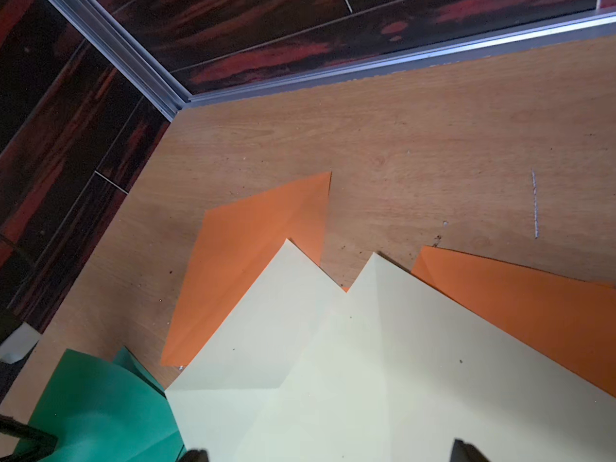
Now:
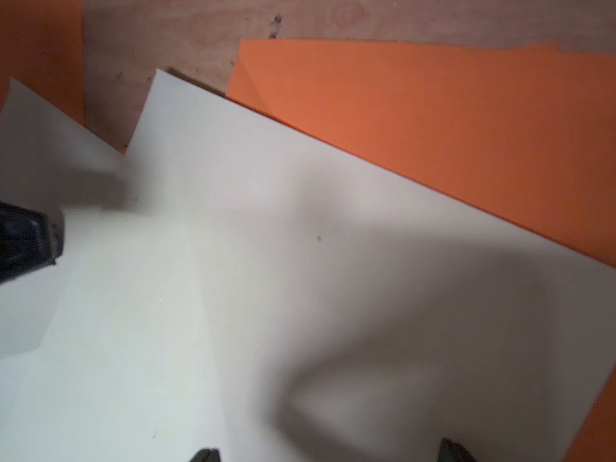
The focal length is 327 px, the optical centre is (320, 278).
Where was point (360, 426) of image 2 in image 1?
out of view
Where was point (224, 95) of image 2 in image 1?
[409, 272]
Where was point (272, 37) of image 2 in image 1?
[435, 245]
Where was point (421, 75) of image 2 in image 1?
[531, 286]
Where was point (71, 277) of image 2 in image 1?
[304, 352]
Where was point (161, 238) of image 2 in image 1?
[364, 342]
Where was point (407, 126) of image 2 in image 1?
[521, 311]
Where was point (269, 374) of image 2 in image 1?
[424, 435]
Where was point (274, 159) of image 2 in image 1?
[438, 313]
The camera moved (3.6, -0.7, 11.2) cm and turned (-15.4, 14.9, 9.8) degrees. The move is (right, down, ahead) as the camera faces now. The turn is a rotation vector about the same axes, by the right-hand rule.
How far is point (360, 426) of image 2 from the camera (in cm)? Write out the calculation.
Same point in image 1: out of view, so can't triangulate
Depth ≈ 10.5 cm
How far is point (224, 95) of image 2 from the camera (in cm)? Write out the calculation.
Same point in image 1: (409, 272)
Lens distortion: small, but non-square pixels can throw off triangulation
Depth ≈ 13.5 cm
